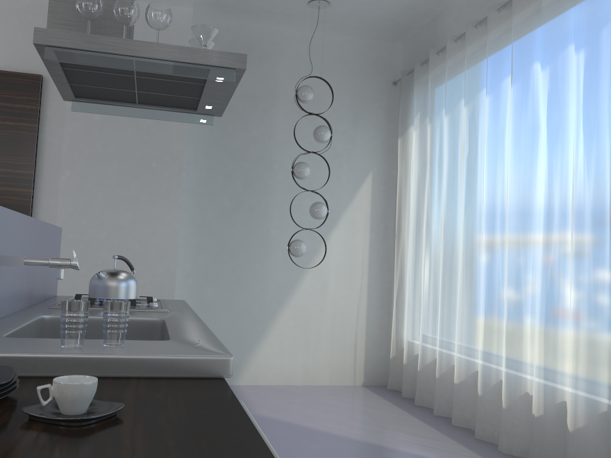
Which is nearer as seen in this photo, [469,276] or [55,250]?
[55,250]

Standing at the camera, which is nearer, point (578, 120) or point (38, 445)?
point (38, 445)

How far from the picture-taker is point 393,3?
17.8ft

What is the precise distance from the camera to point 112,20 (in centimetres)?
293

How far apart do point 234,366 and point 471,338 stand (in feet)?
7.57

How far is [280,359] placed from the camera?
5922 millimetres

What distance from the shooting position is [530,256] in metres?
3.96

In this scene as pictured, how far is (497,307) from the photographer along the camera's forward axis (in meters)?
4.28

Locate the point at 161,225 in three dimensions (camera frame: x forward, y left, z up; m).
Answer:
(4.86, 1.14, 0.03)

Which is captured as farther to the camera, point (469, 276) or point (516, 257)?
point (469, 276)

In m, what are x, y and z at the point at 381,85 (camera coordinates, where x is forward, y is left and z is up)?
(6.32, -0.78, 1.47)

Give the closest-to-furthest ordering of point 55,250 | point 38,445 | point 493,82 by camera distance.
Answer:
point 38,445 < point 55,250 < point 493,82

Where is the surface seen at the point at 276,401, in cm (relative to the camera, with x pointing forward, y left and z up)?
(520, 24, -145)

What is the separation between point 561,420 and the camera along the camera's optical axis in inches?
142

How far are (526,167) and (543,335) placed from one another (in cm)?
109

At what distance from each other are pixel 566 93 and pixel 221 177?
3.21 m

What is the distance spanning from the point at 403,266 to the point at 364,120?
1.55 meters

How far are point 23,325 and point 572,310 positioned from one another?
9.25 ft

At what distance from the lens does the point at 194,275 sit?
5757mm

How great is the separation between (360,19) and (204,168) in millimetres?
2041

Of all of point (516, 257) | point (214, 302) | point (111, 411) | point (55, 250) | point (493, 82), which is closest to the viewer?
point (111, 411)

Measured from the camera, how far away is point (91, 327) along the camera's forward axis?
8.01ft

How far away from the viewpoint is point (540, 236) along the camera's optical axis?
3.84 m
